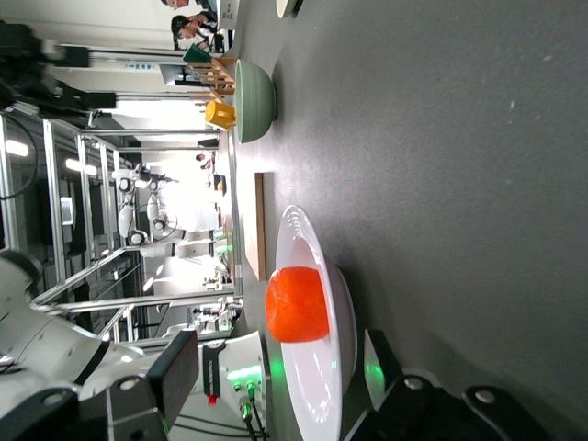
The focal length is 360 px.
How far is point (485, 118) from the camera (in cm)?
14.1
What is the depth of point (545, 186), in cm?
11.7
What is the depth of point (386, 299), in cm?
23.0
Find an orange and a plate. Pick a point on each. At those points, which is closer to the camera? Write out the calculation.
Orange: pixel (297, 316), depth ≈ 28.9 cm
Plate: pixel (319, 367), depth ≈ 34.8 cm
Comparison: 28.9 < 34.8
Closer to the camera: orange
